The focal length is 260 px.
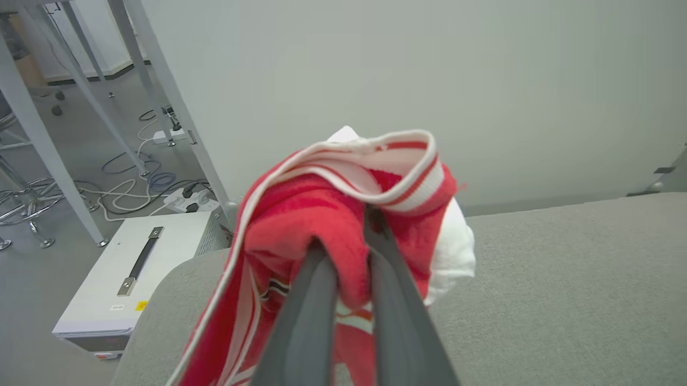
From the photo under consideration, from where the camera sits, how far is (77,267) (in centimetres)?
82.1

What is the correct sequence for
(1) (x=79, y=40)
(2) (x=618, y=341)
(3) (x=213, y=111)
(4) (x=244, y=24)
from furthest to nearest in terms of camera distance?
(1) (x=79, y=40)
(3) (x=213, y=111)
(4) (x=244, y=24)
(2) (x=618, y=341)

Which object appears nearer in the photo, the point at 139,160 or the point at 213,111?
the point at 213,111

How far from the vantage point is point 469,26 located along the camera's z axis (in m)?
0.422

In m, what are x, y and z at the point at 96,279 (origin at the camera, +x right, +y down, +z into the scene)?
(-0.589, 0.229, 0.601)

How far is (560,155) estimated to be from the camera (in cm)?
60.9

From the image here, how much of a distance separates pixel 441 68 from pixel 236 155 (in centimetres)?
45.1

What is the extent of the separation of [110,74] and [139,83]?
39.9 cm

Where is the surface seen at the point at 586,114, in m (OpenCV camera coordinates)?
(0.519, -0.149, 0.537)

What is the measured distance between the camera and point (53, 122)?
1.638m

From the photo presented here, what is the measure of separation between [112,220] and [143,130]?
29.62 inches

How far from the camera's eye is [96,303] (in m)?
0.555

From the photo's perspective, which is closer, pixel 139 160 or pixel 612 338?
pixel 612 338

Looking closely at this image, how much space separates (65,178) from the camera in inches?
28.94

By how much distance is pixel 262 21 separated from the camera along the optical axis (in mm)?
406

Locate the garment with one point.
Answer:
(300, 214)

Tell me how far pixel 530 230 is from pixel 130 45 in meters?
1.478

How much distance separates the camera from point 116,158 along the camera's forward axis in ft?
4.235
